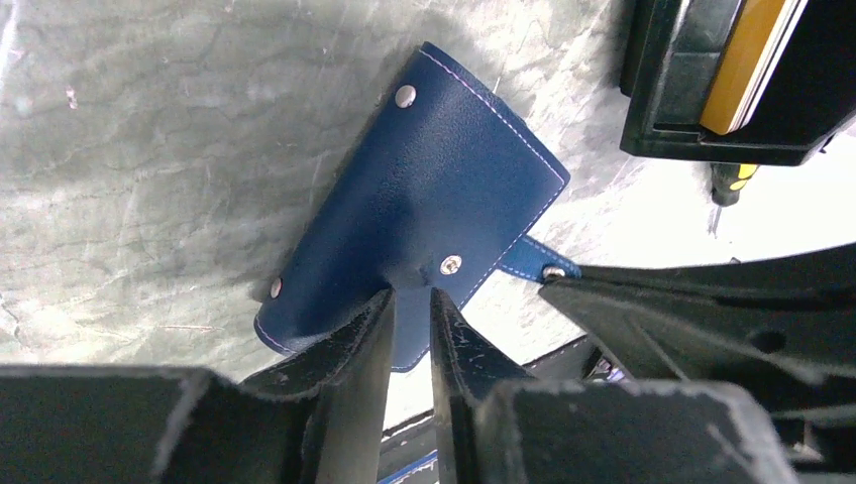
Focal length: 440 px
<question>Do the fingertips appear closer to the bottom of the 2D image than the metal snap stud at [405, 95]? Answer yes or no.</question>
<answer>Yes</answer>
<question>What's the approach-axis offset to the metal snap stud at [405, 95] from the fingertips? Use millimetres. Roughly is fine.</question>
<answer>30</answer>
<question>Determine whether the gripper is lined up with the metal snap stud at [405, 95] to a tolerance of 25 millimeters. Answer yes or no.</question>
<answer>No</answer>
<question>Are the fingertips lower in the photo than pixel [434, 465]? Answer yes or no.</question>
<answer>No</answer>
